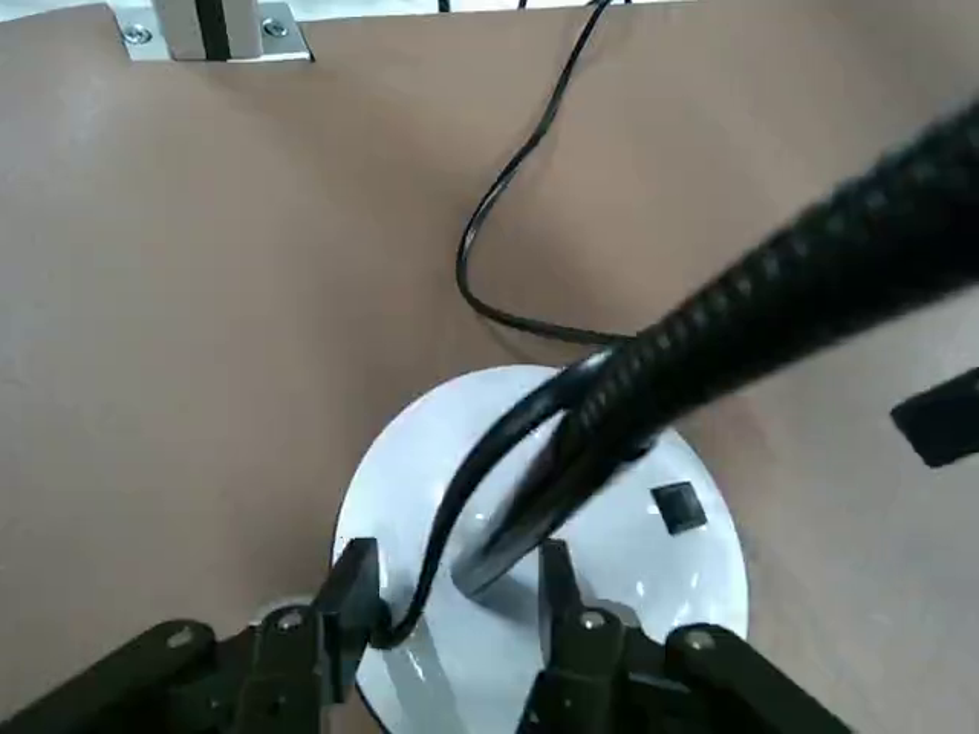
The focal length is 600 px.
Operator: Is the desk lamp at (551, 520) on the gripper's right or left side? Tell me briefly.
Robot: Relative to the gripper, the desk lamp at (551, 520) is on the right.
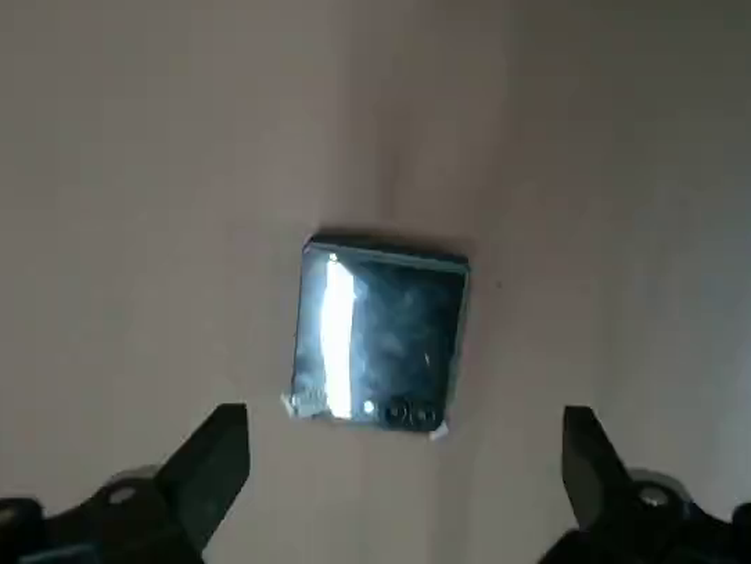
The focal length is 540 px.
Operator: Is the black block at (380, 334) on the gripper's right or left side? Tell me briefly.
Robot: Relative to the gripper, the black block at (380, 334) is on the left.
